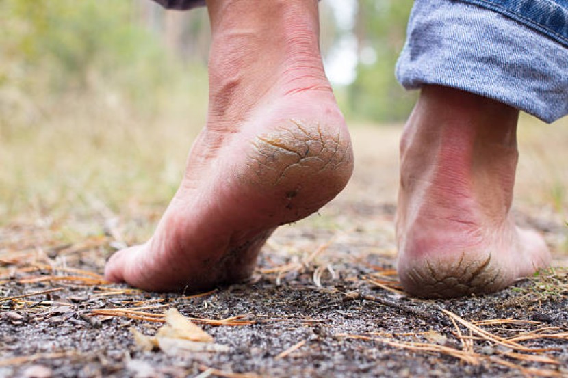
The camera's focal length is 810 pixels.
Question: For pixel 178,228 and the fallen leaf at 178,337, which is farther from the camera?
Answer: pixel 178,228

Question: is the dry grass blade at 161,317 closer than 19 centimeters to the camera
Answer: no

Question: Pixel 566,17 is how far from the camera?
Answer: about 48.7 centimeters

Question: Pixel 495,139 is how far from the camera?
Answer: about 53.5 centimeters

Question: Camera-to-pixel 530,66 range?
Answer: about 49.1 centimeters

